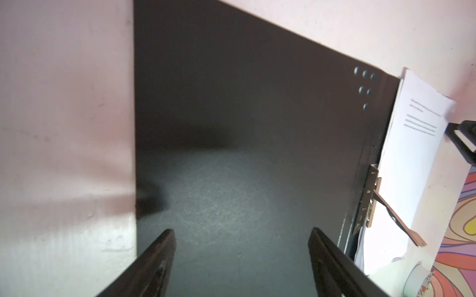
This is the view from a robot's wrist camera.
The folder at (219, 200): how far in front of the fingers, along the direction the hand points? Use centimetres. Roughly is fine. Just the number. 4
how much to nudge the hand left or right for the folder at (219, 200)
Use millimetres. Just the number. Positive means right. -14
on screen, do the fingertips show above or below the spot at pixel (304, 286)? above
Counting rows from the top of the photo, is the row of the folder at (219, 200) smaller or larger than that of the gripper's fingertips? smaller
